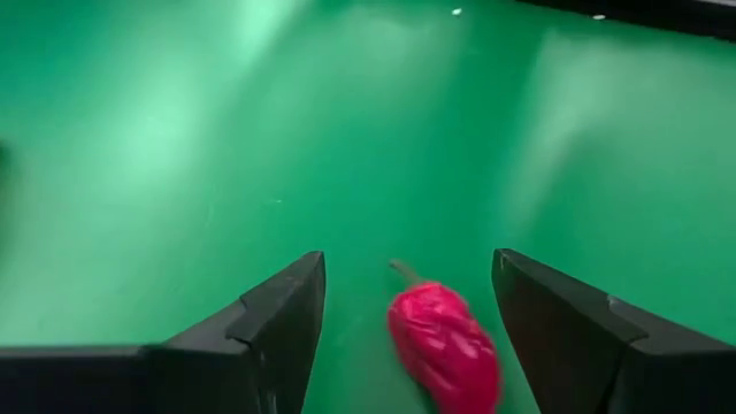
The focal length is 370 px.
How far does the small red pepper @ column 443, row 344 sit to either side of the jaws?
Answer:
0.012 m to the right
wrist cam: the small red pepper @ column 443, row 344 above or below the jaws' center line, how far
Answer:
0.020 m down
